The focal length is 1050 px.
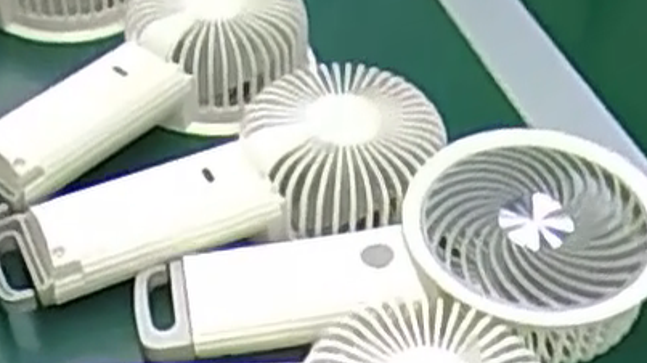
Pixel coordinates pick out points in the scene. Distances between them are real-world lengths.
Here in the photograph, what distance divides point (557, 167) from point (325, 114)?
0.09 metres

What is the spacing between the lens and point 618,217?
37.8 cm

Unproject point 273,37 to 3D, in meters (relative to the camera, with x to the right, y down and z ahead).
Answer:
(-0.021, -0.061, 0.443)

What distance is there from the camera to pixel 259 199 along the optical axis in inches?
15.57

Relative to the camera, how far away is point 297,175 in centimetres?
39.8

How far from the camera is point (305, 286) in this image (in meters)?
0.37

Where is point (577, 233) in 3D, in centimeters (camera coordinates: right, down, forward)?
(8.9, 1.8, 37.4)

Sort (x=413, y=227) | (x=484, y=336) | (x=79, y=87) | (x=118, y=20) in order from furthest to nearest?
(x=118, y=20) → (x=79, y=87) → (x=413, y=227) → (x=484, y=336)

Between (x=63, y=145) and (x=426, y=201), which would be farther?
(x=63, y=145)

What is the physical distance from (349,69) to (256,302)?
0.389 feet

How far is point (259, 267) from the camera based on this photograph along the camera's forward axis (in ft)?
1.24

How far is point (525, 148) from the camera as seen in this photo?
15.75 inches

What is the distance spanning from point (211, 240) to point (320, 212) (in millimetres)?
43

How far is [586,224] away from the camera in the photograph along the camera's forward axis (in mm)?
377

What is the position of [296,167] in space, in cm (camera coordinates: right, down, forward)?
(-1.0, -0.5, 39.8)

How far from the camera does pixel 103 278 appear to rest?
14.84 inches

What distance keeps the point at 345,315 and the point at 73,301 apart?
0.10 metres

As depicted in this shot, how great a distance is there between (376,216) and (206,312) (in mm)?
77

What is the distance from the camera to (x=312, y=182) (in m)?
0.40

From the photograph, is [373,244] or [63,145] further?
[63,145]

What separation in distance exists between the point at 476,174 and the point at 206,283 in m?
0.11

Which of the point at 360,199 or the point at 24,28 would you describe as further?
the point at 24,28

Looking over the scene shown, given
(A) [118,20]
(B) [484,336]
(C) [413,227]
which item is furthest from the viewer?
(A) [118,20]
